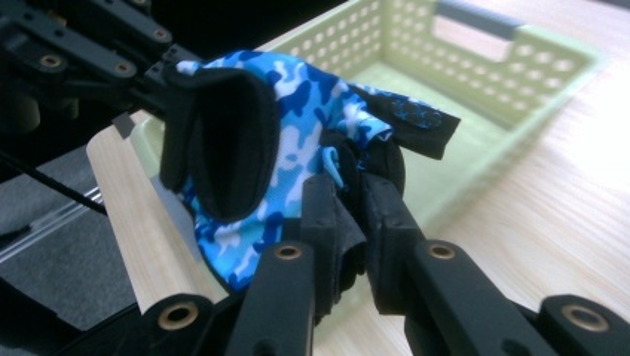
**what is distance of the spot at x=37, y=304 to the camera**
Around 0.421 m.

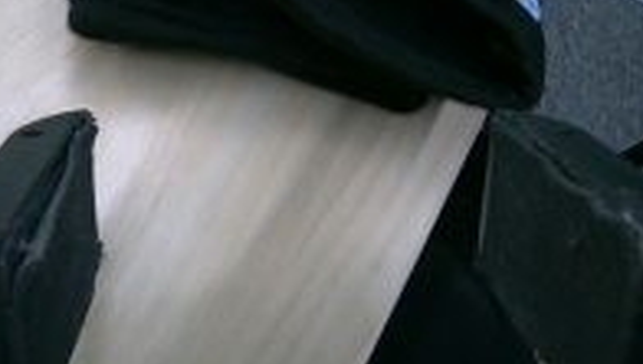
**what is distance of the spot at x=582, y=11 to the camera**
Around 1.175 m.

